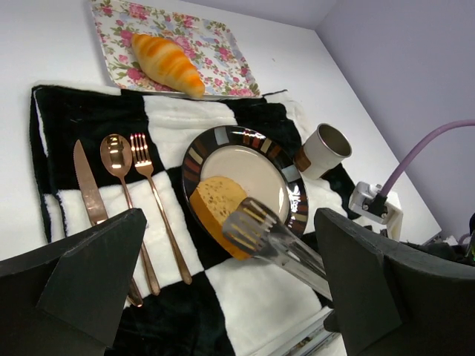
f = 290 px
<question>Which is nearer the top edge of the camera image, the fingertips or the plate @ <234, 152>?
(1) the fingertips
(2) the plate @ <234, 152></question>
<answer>2</answer>
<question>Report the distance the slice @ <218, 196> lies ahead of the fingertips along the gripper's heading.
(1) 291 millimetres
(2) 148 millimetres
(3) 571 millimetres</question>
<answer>2</answer>
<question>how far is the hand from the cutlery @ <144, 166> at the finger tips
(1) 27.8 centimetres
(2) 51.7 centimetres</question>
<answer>1</answer>
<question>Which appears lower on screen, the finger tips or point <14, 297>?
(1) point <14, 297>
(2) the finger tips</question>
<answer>1</answer>
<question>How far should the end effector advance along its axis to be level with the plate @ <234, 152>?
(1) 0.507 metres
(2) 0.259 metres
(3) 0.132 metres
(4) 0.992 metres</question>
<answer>2</answer>
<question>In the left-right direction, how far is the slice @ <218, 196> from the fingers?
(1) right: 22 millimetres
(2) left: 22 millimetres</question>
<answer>2</answer>
